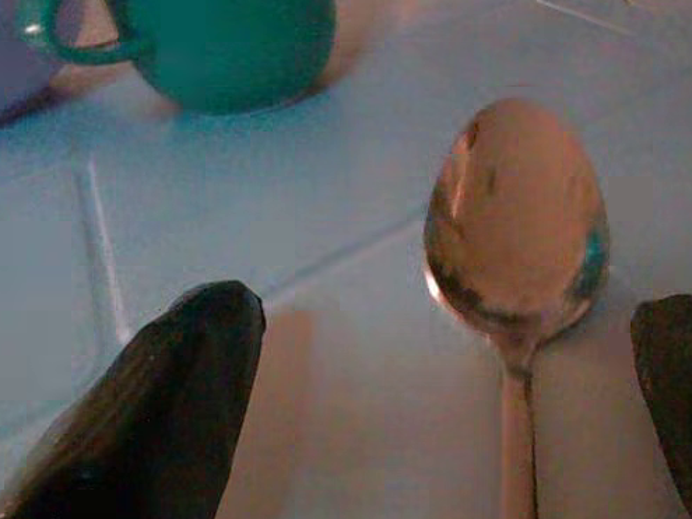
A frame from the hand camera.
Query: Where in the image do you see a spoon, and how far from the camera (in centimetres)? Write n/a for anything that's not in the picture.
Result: (x=513, y=220), 11.1 centimetres
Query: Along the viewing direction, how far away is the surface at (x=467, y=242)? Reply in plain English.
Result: Seen from the camera, the surface at (x=467, y=242) lies at a depth of 11.2 centimetres.
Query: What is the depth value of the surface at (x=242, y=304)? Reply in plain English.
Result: The distance between the camera and the surface at (x=242, y=304) comes out to 9.5 centimetres.
